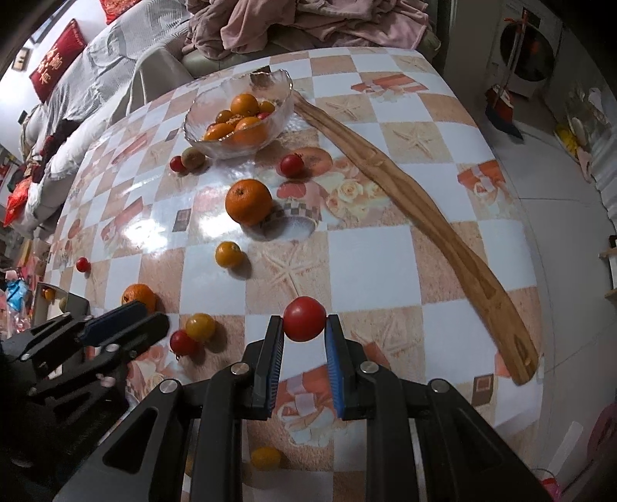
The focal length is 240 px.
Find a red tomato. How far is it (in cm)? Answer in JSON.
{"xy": [305, 314], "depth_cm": 11.3}
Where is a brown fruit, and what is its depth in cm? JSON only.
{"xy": [249, 199], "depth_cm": 17.2}
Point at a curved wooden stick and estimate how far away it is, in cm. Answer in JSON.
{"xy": [487, 295], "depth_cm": 13.3}
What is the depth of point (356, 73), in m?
0.247
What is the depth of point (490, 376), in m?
0.122
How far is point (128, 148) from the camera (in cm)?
30.5
